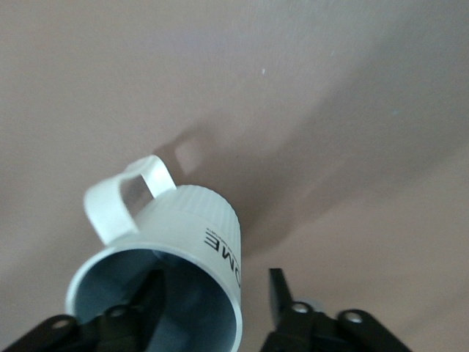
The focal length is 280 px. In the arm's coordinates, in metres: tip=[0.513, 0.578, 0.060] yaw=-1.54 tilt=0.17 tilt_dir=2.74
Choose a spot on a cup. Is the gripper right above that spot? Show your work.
Cup: pixel (191, 221)
Going straight down, the gripper lands at: (227, 233)
Error right in the image ≈ -0.011 m
Error up in the image ≈ 0.039 m
Image right, in the arm's axes = (cos(yaw), sin(yaw)) = (cos(-1.54), sin(-1.54)) = (0.031, -1.000)
Image up, in the arm's axes = (-sin(yaw), cos(yaw)) = (1.000, 0.031)
Move = error right × image right + error up × image up = -0.011 × (0.031, -1.000) + 0.039 × (1.000, 0.031) = (0.039, 0.012) m
Goal = tip + move = (0.513, 0.578) + (0.039, 0.012) = (0.552, 0.590) m
Length of the move = √(0.039² + 0.012²) = 0.041 m
Lined up (within 0.02 m)? 0.041 ≥ 0.02, so no
